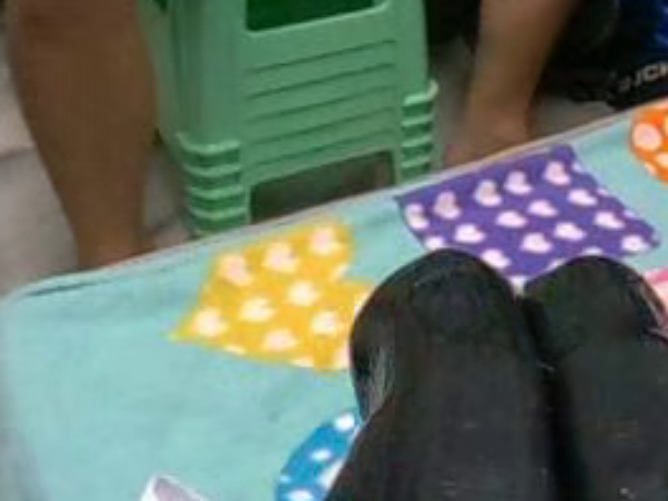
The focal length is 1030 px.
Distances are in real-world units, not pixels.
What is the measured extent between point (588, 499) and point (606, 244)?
1.961ft

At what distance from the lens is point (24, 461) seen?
53.2cm

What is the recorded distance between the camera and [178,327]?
59.1 cm

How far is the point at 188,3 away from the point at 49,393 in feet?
2.004

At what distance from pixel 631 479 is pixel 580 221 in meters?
0.611

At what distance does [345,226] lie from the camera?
0.654 metres

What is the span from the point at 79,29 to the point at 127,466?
1.593ft

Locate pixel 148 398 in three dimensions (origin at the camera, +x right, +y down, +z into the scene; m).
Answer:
(-0.096, 0.078, 0.553)

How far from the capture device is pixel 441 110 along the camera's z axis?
136.1cm

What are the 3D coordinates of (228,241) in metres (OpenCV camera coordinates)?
(-0.063, -0.005, 0.642)

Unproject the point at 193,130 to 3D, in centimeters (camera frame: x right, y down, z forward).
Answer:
(-15.1, -13.1, 115.2)

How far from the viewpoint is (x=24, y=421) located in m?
0.548

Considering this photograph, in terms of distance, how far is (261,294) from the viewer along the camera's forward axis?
2.000 feet

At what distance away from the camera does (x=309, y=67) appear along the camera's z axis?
114.9cm

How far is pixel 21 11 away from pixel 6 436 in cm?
45.3

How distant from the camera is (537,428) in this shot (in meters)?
0.067

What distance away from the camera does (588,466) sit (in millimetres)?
65
